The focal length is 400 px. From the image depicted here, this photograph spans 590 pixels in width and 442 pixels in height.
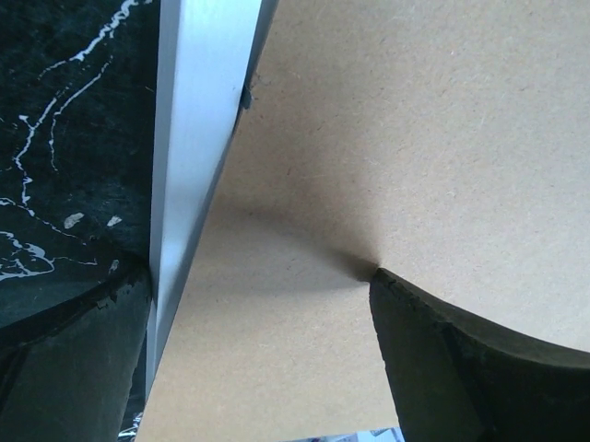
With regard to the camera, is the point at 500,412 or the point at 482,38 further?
the point at 482,38

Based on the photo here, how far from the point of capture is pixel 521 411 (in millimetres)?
63

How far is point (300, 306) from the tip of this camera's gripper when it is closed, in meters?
0.027

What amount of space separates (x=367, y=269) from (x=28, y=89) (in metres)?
0.123

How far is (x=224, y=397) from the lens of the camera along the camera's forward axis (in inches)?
8.11

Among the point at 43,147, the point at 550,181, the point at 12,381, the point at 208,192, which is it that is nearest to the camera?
the point at 12,381

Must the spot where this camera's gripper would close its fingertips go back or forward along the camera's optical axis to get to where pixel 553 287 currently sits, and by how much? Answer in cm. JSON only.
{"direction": "forward", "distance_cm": 4.7}

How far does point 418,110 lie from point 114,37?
0.079 m

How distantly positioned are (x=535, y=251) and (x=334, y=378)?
0.377 ft

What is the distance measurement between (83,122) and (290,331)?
12.2 cm

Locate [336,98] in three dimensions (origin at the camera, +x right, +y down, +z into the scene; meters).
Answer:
(0.011, -0.032, 0.105)

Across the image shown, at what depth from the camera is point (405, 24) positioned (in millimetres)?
96

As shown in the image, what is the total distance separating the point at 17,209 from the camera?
0.101 meters

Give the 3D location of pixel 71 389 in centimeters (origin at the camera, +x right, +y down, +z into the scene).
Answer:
(-4.9, 3.7, 8.3)

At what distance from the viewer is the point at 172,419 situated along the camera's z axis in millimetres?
213

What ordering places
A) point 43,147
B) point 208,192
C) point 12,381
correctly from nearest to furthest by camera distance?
point 12,381
point 43,147
point 208,192

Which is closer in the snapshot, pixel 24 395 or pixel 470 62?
pixel 24 395

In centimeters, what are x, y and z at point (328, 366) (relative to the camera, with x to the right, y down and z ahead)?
(1.7, 7.4, 20.5)

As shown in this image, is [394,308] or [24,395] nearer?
[24,395]

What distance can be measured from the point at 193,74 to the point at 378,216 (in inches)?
3.06

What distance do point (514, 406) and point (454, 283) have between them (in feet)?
0.377

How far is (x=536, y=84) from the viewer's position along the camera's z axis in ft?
0.380

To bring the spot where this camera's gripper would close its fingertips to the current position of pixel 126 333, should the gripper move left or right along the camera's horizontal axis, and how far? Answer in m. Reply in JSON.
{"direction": "left", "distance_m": 0.038}

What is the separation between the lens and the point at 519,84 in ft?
0.375

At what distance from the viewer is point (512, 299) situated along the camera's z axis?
195 millimetres

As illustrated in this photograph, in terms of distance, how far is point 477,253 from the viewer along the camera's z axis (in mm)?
164

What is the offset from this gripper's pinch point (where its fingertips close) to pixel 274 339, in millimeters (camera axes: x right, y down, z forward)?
(4, 34, 29)
